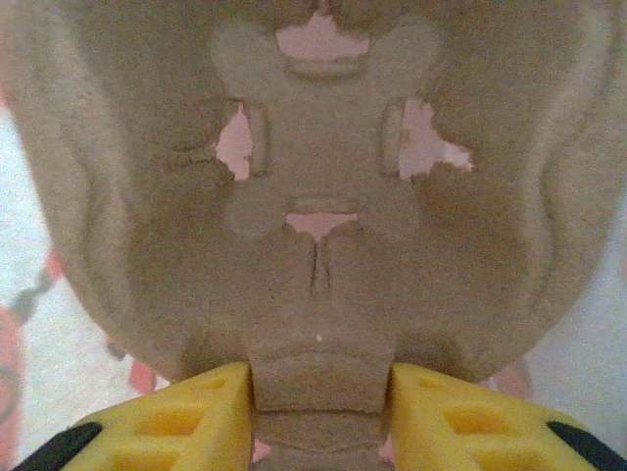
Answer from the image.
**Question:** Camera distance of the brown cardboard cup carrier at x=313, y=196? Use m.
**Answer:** Roughly 0.116 m

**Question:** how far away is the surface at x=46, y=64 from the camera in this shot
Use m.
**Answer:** Roughly 0.068 m

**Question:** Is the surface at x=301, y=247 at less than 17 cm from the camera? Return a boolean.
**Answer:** True

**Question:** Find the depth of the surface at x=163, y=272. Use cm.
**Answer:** Roughly 9.1 cm

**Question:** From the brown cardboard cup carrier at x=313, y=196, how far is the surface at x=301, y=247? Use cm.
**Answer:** Roughly 1.8 cm

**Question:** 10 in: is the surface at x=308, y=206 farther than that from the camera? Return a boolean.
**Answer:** False

